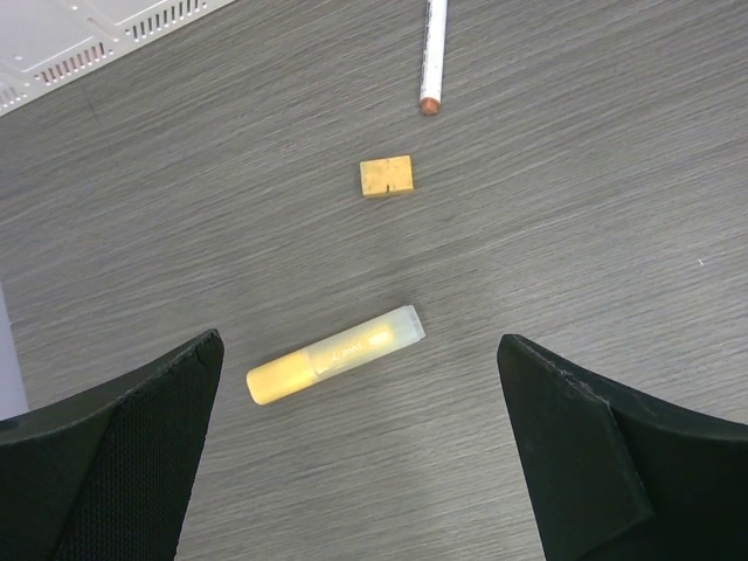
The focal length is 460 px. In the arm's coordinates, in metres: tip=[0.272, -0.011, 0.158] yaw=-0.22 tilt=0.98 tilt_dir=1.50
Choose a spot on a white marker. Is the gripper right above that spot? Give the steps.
White marker: at (435, 92)
Spot straight below the gripper: (413, 331)
Offset right in the image ≈ 0.015 m
Offset up in the image ≈ 0.149 m
Image right, in the arm's axes = (cos(yaw), sin(yaw)) = (cos(-0.22), sin(-0.22)) = (0.976, -0.218)
Image up, in the arm's axes = (-sin(yaw), cos(yaw)) = (0.218, 0.976)
Move = offset right * image right + offset up * image up = 0.015 * (0.976, -0.218) + 0.149 * (0.218, 0.976) = (0.047, 0.142) m
Goal = tip + move = (0.272, -0.011) + (0.047, 0.142) = (0.319, 0.131) m
Distance to move = sqrt(0.047^2 + 0.142^2) = 0.150 m
Lined up (within 0.02 m)? 0.150 >= 0.02, so no
